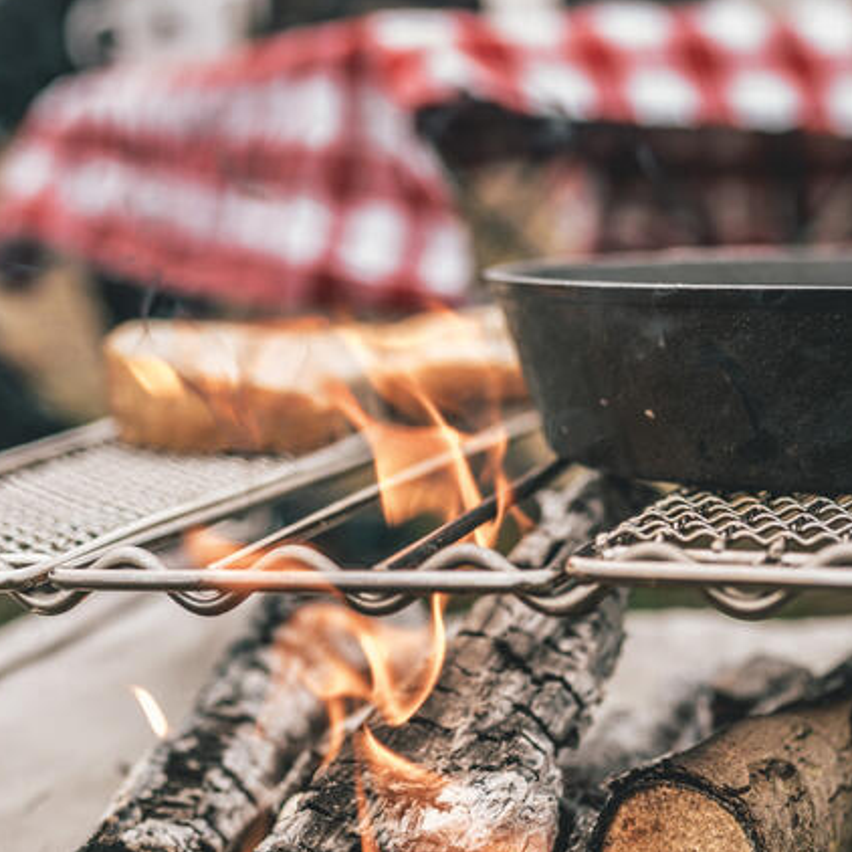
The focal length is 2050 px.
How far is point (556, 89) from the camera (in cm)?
98.1
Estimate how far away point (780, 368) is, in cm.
58.1
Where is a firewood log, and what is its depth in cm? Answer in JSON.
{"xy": [453, 741], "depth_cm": 61.0}
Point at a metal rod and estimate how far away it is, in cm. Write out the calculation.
Position in the image: (376, 489)
Endpoints: (210, 566), (538, 416)
Size in the image = sqrt((538 - 210)**2 + (566 - 416)**2) = 361 px
Real size ~ 11.3 cm
Distance from the camera = focal length * real size / size in the image = 2050 * 11.3 / 361 = 64.2 cm
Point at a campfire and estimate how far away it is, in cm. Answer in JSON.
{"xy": [469, 772], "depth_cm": 59.8}
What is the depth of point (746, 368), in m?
0.585
